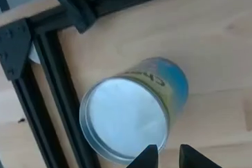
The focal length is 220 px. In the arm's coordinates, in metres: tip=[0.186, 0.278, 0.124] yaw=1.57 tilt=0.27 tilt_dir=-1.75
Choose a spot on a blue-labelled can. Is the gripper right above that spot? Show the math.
Blue-labelled can: at (128, 117)
Where the gripper would land: (191, 96)
Error right in the picture: about -0.034 m
Error up in the picture: about 0.003 m
Picture right, in the arm's axes = (cos(yaw), sin(yaw)) = (cos(1.57), sin(1.57)) = (0.001, 1.000)
Picture up, in the arm's axes = (-sin(yaw), cos(yaw)) = (-1.000, 0.001)
Move = error right * picture right + error up * picture up = -0.034 * (0.001, 1.000) + 0.003 * (-1.000, 0.001) = (-0.003, -0.034) m
New position = tip + move = (0.186, 0.278) + (-0.003, -0.034) = (0.183, 0.244) m
Length of the move = sqrt((-0.003)^2 + (-0.034)^2) = 0.034 m
Lined up (within 0.02 m)? 0.034 >= 0.02, so no
